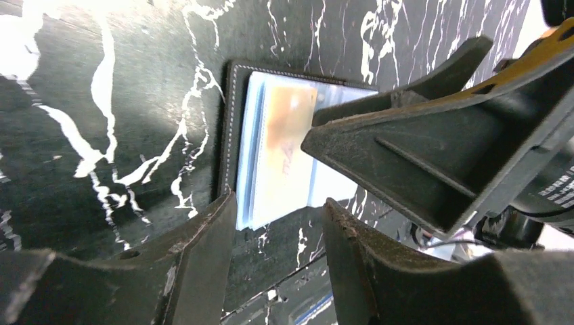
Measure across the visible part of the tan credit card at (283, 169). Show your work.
True span ≈ 8.9 cm
Edges: (280, 216), (290, 86)
Span in pixels = sqrt((290 - 280)^2 + (216 - 86)^2) = 130 px
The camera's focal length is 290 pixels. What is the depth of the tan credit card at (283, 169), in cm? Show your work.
Distance = focal length * true span / span in pixels = 290 * 8.9 / 130 = 19.9 cm
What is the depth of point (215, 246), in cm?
10.4
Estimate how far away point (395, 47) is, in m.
0.266
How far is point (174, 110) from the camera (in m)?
0.145
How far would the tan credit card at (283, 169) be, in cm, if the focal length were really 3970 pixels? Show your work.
Distance = focal length * true span / span in pixels = 3970 * 8.9 / 130 = 271.8 cm
